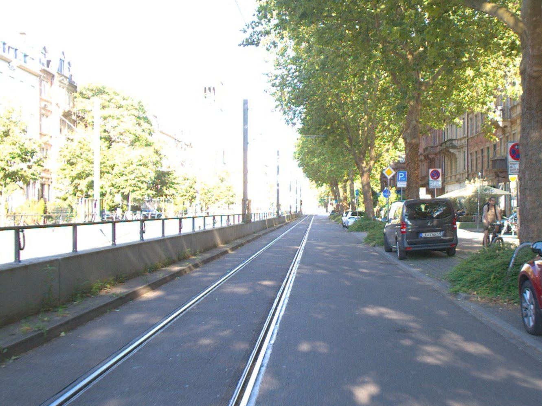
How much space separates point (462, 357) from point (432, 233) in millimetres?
13367

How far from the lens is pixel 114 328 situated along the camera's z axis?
32.4 feet

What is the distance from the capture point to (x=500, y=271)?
37.3 ft

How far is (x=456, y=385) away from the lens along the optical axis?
6.27 meters

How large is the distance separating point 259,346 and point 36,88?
236ft

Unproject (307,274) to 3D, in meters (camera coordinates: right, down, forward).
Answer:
(0.98, 1.81, 17.37)

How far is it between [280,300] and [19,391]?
647cm

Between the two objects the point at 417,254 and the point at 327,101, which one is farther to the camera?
the point at 327,101

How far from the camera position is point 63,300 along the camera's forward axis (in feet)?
29.9

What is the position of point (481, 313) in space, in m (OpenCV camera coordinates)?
(3.45, 1.73, 10.55)

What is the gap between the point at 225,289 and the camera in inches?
580

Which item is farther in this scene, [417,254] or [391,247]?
[391,247]

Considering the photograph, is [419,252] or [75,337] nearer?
[75,337]

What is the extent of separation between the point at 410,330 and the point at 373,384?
300 centimetres

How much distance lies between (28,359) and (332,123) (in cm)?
4313

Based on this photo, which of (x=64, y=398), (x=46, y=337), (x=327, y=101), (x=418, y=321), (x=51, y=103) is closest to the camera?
(x=64, y=398)

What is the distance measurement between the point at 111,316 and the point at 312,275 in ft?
25.9

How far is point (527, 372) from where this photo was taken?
267 inches

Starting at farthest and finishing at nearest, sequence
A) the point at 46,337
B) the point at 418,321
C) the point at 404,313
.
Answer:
the point at 404,313
the point at 418,321
the point at 46,337

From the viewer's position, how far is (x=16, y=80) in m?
69.4

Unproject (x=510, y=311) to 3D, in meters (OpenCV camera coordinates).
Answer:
(3.91, 1.69, 10.49)

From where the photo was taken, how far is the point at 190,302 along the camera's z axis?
40.7 ft

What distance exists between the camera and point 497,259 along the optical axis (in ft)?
41.0
